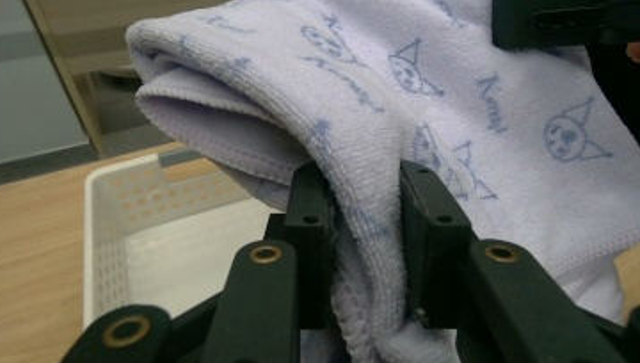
Operator: Estimate the real-world distance between the surface at (536,130) and the surface at (393,362).
Robot: Around 12.6 centimeters.
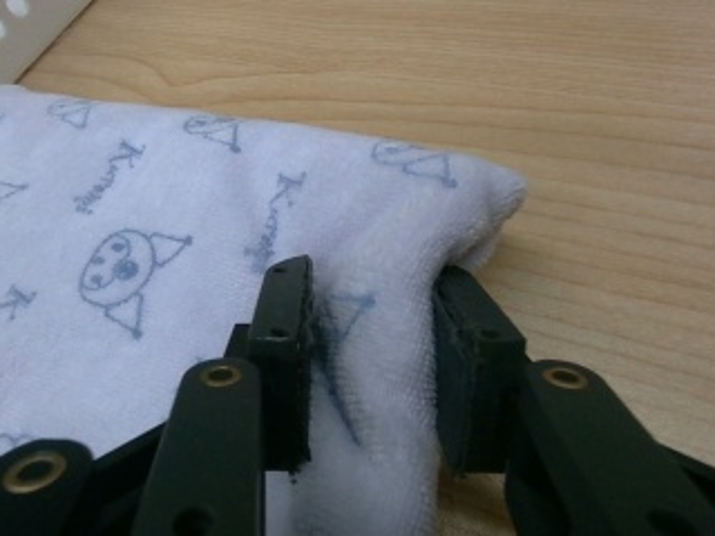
Operator: Estimate the real-world distance between the surface at (573,398) and the surface at (334,193).
Robot: Around 5.6 centimeters.
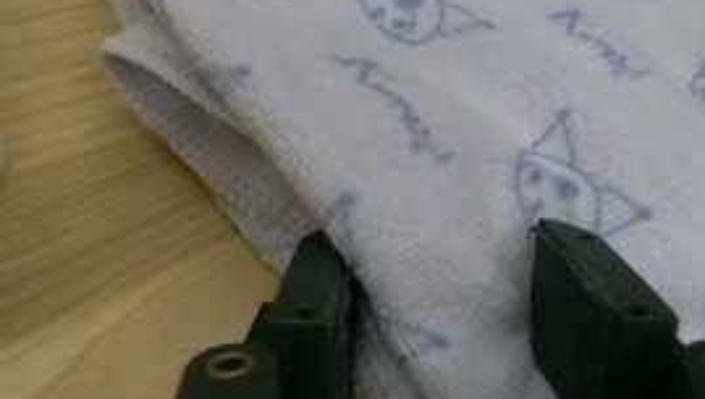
Operator: Estimate the real-world distance between the surface at (242,216) and the surface at (357,185).
Robot: Around 2.8 centimeters.
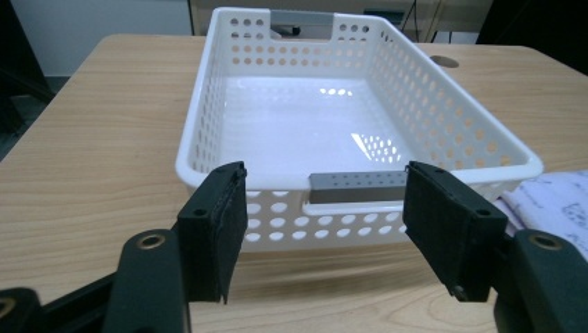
Operator: Estimate the real-world distance between the surface at (282,207) and the surface at (174,33).
Robot: Around 138.0 centimeters.
